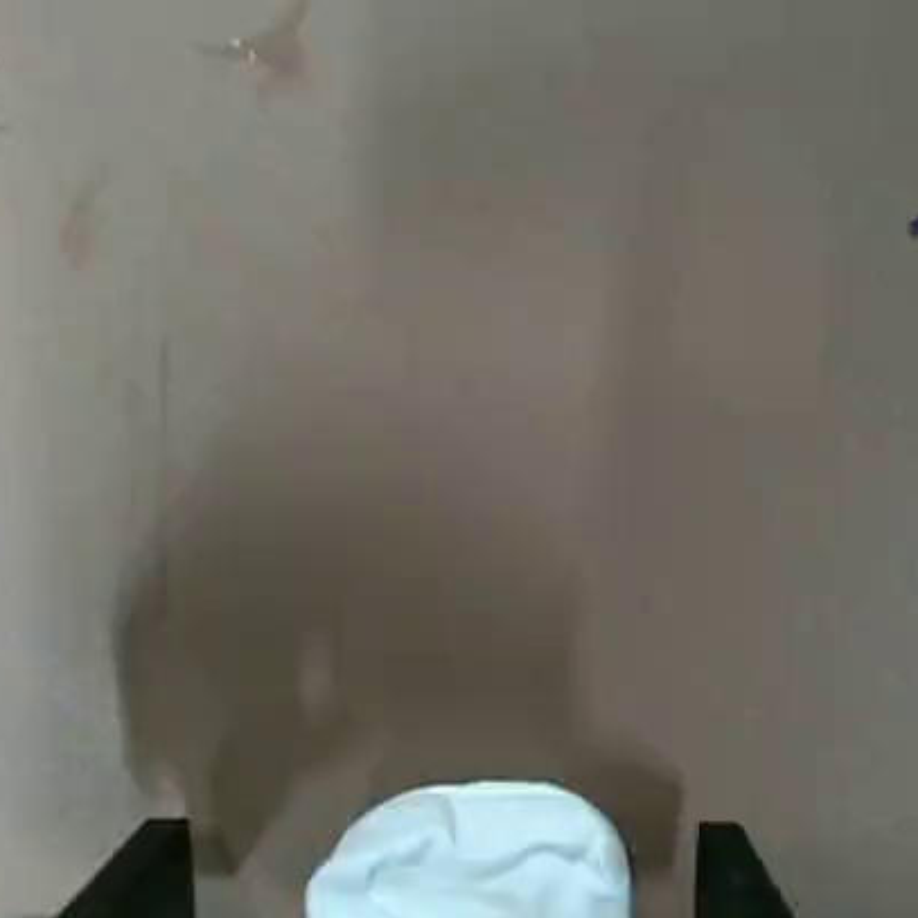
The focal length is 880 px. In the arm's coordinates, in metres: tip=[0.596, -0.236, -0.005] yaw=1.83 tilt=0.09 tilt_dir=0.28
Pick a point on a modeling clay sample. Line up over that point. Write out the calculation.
Modeling clay sample: at (472, 901)
Going straight down, the gripper lands at: (449, 837)
Error right in the picture ≈ 0.005 m
Error up in the picture ≈ 0.002 m
Picture right, in the arm's axes = (cos(yaw), sin(yaw)) = (cos(1.83), sin(1.83)) = (-0.256, 0.967)
Picture up, in the arm's axes = (-sin(yaw), cos(yaw)) = (-0.967, -0.256)
Move = error right * picture right + error up * picture up = 0.005 * (-0.256, 0.967) + 0.002 * (-0.967, -0.256) = (-0.003, 0.004) m
Target = tip + move = (0.596, -0.236) + (-0.003, 0.004) = (0.593, -0.232) m
Length of the move = sqrt((-0.003)^2 + 0.004^2) = 0.005 m
Lined up before moving (within 0.02 m)? 0.005 < 0.02, so yes
